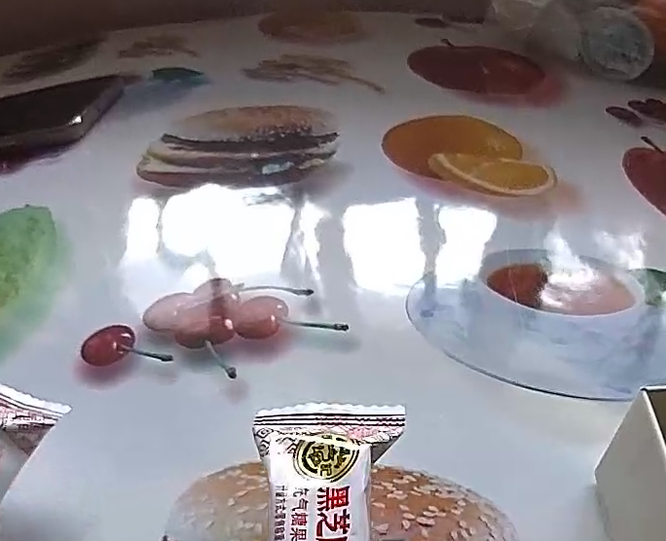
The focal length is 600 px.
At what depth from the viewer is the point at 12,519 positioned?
13.9cm

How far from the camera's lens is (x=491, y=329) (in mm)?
182

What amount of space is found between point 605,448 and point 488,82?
0.239m

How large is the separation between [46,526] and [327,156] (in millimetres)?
190

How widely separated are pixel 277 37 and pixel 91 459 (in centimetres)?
33.0

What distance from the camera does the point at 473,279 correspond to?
0.200 m

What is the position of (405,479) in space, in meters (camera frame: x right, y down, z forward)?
(0.019, 0.052, 0.144)

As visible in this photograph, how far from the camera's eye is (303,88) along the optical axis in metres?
0.326

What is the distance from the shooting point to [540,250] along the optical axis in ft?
0.691

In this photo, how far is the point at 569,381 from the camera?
16.5cm

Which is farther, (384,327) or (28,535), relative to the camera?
(384,327)

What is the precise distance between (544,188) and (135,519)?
201 mm

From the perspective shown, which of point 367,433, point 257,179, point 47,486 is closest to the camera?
point 367,433

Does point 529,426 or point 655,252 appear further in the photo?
point 655,252

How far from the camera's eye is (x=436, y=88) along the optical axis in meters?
0.320

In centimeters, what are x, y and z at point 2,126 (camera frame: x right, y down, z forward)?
(-19.9, -9.9, 32.4)

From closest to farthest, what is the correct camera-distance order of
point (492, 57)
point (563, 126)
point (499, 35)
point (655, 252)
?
point (655, 252) < point (563, 126) < point (492, 57) < point (499, 35)

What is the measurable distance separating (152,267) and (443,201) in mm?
114

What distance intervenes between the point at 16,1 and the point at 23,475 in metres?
0.491

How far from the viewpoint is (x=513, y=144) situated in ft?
0.887

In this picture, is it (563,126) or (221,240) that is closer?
(221,240)

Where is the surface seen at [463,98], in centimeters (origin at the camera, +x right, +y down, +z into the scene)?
(6.9, -9.4, 30.8)

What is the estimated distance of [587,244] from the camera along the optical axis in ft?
0.698
